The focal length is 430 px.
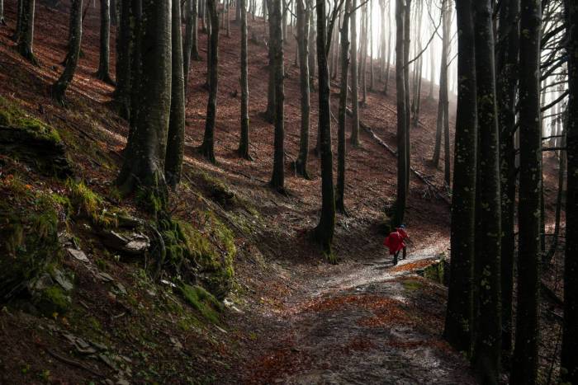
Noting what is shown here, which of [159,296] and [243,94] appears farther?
[243,94]

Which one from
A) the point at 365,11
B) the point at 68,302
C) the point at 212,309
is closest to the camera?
the point at 68,302

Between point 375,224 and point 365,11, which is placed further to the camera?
point 365,11

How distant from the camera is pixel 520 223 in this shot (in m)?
5.62

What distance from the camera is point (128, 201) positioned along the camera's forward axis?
696 cm

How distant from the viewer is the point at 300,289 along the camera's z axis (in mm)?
10945

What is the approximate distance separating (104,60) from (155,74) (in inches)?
504

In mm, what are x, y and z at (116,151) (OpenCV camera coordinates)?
(-3845, -922, 9633)

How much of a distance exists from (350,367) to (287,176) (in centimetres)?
1383

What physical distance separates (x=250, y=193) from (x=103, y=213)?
932 centimetres

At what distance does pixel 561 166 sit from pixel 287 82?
19.8 m

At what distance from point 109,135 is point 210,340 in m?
6.91

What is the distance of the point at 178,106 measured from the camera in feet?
29.0

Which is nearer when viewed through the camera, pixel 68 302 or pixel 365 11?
pixel 68 302

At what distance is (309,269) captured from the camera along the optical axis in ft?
42.1

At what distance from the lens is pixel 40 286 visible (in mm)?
4047

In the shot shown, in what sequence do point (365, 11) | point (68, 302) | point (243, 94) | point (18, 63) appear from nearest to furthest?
1. point (68, 302)
2. point (18, 63)
3. point (243, 94)
4. point (365, 11)

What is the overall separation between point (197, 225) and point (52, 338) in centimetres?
507

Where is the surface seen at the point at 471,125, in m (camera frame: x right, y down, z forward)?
(2.80, -1.03, 6.61)

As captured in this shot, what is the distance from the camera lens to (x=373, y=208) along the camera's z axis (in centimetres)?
1970

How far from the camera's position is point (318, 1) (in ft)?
42.8

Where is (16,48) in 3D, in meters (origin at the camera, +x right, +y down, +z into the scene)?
(-8.95, -4.74, 14.15)

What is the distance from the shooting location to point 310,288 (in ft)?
36.8
